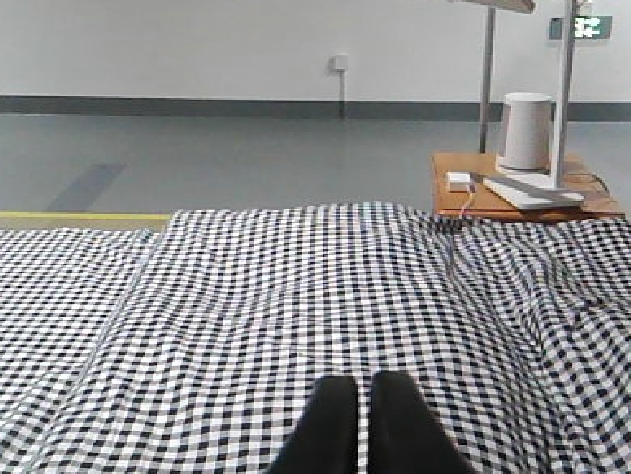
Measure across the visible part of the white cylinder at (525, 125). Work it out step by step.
True span ≈ 18.3 cm
Endpoints: (523, 171), (528, 94)
Apparent span = √((528 - 523)² + (171 - 94)²) = 77 px
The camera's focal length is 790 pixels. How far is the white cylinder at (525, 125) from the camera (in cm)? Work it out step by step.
Distance = focal length · true span / apparent span = 790 · 18.3 / 77 = 187.8 cm
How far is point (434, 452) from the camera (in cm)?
9.2
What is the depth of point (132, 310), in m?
1.072
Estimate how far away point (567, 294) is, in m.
1.126
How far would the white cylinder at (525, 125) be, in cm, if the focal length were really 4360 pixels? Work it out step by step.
Distance = focal length · true span / apparent span = 4360 · 18.3 / 77 = 1036.2 cm
